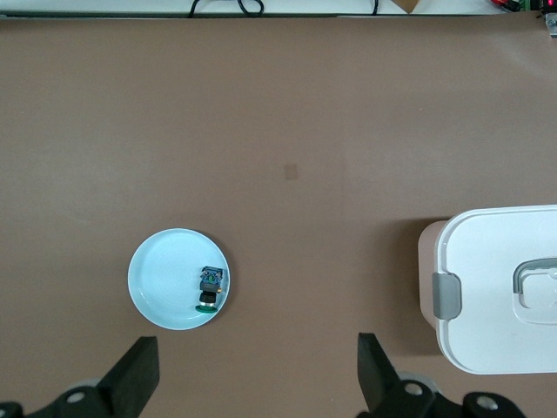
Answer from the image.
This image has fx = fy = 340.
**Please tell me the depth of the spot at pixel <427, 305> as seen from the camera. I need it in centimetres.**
53.8 cm

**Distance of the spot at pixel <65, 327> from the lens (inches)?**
24.6 in

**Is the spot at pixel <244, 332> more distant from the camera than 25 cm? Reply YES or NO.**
YES

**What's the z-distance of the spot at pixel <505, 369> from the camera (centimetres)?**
47.0 cm

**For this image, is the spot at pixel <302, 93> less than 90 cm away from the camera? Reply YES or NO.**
YES

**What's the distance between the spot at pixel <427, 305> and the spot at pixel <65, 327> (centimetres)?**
64.8 cm

